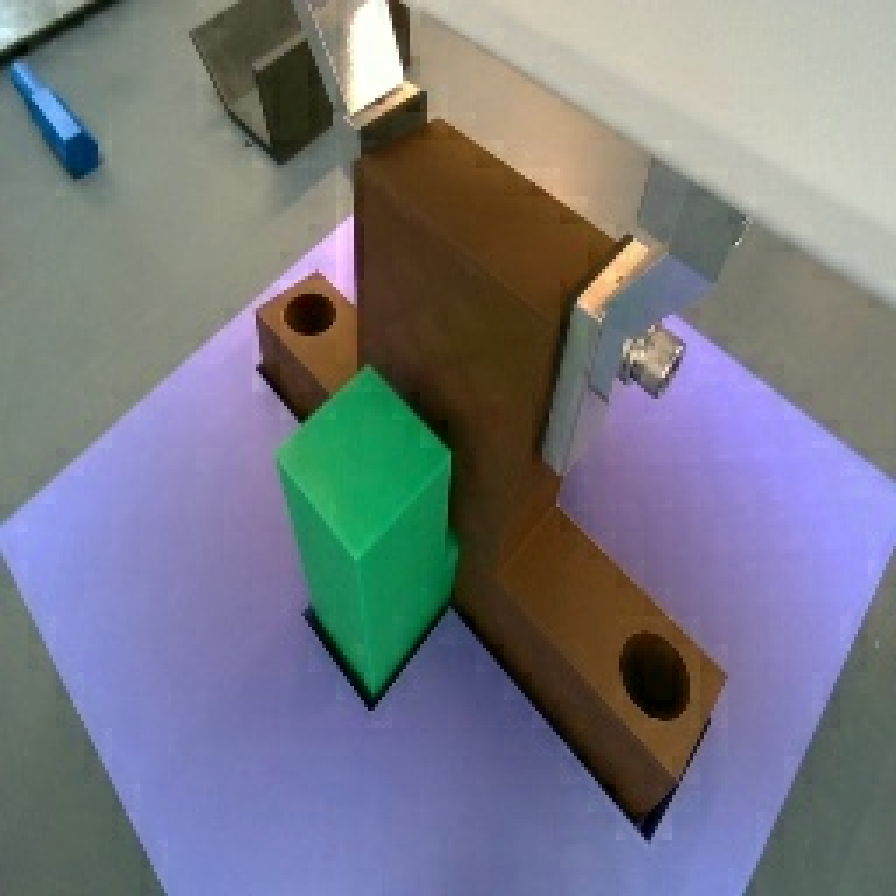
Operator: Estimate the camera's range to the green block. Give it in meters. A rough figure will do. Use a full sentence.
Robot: Relative to the camera, the green block sits at a depth of 0.13 metres.
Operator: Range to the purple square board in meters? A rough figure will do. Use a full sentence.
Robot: From where the picture was taken, the purple square board is about 0.18 metres away.
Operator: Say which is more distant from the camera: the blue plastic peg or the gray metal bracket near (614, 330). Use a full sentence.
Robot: Measured from the camera, the farther of the blue plastic peg and the gray metal bracket near (614, 330) is the blue plastic peg.
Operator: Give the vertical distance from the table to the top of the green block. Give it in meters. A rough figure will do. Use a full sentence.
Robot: Measured up from the table, the highest point of the green block is at 0.12 metres.
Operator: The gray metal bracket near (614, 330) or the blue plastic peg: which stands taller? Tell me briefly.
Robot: The one that's taller is the gray metal bracket.
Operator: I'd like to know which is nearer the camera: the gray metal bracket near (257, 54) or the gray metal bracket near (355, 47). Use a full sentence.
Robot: Between the gray metal bracket near (257, 54) and the gray metal bracket near (355, 47), the one closer to the camera is the gray metal bracket near (355, 47).
